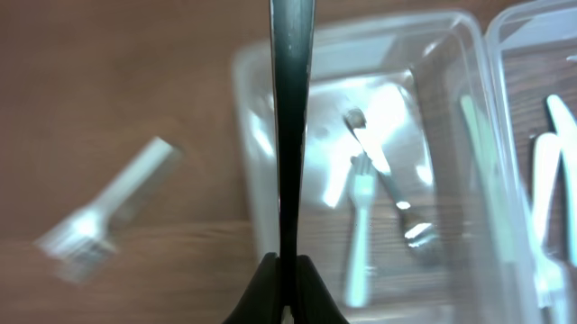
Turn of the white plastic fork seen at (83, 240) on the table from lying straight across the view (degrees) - 40°
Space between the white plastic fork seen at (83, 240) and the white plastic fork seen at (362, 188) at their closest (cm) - 19.2cm
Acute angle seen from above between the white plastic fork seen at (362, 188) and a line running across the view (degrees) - 87°
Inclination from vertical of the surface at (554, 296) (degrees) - 81°
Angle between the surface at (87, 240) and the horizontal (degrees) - 0°
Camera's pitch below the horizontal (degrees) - 86°
